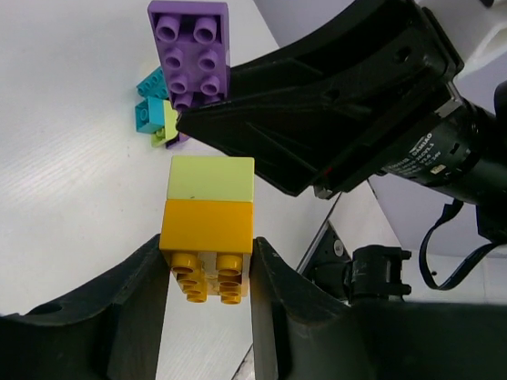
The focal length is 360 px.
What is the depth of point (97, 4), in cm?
40.3
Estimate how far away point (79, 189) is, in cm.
35.3
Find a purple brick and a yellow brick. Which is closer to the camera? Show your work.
Purple brick: at (190, 29), depth ≈ 15.0 cm
Yellow brick: at (198, 178), depth ≈ 12.8 cm
Depths: 12.8 < 15.0
Closer: yellow brick
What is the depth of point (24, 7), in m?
0.346
